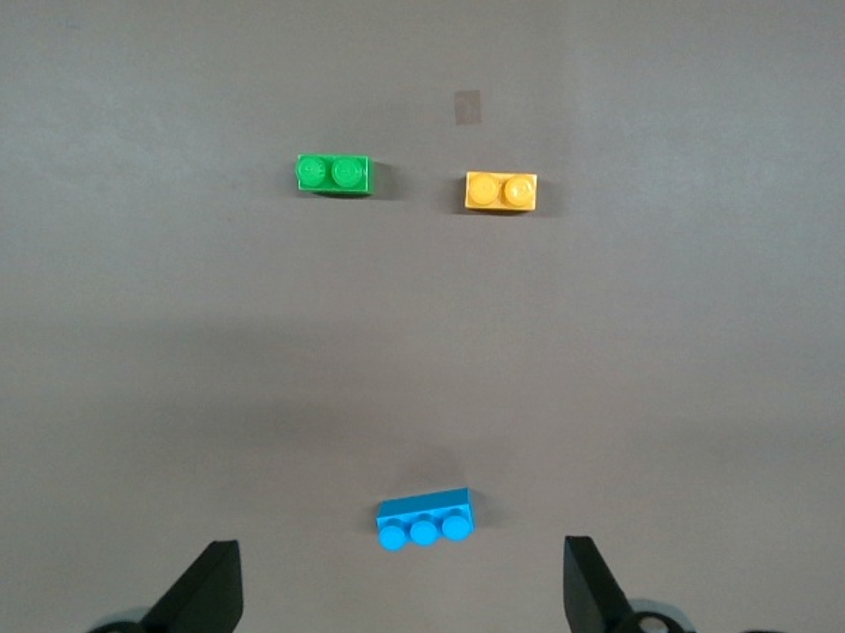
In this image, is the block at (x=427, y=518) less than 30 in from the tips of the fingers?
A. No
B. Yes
B
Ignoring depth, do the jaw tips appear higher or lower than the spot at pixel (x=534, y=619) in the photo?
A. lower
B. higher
B
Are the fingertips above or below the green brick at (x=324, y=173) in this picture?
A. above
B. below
B
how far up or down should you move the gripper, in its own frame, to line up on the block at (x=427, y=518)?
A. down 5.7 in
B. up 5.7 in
A
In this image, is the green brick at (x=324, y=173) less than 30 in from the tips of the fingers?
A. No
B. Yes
B
